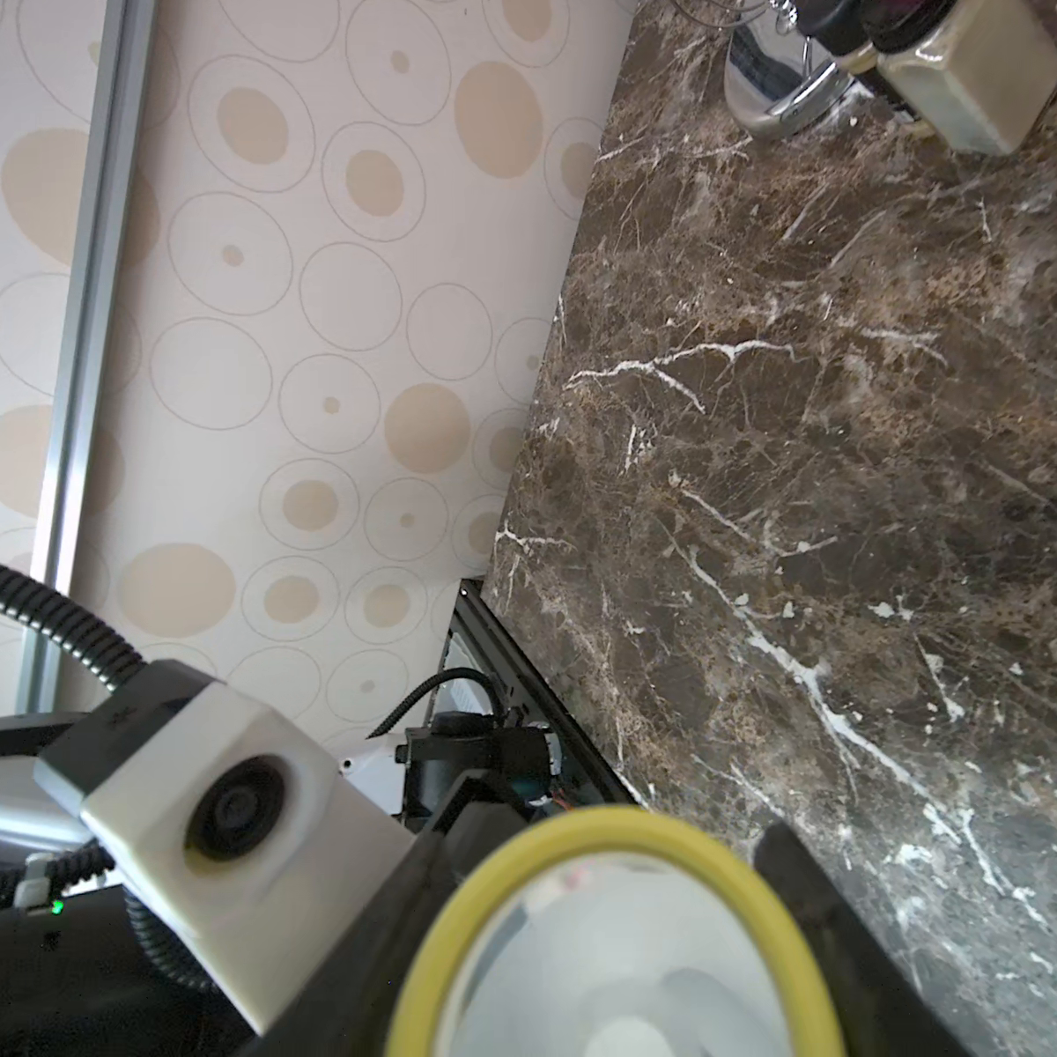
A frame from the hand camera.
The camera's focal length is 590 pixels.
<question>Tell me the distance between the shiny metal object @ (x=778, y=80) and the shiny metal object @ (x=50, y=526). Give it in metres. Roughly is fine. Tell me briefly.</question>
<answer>Just about 0.72 meters.</answer>
